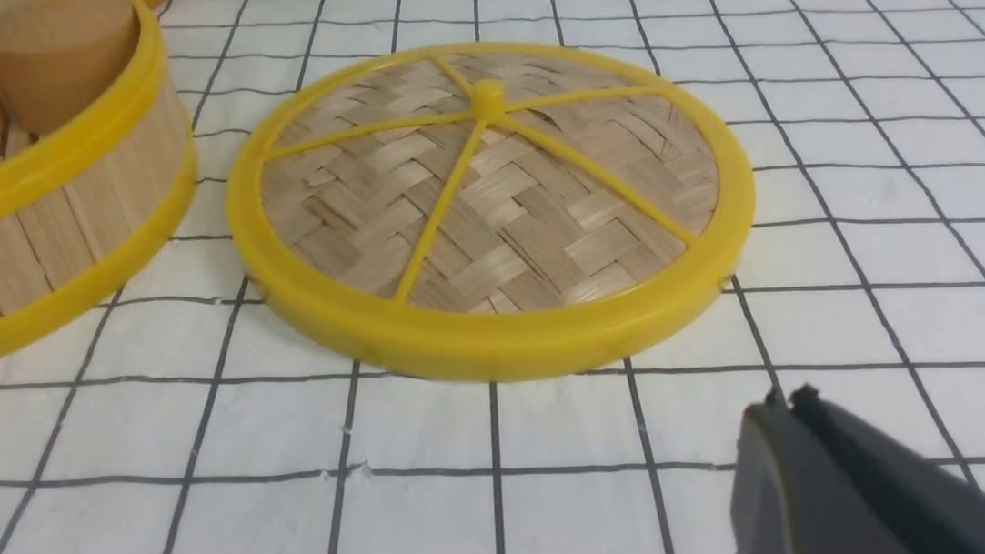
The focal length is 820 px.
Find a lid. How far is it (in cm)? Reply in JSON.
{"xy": [485, 177], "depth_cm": 32.1}
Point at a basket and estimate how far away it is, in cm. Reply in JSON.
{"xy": [16, 227], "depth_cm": 28.3}
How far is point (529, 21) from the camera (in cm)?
50.0
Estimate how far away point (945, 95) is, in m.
0.42
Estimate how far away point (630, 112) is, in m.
0.37
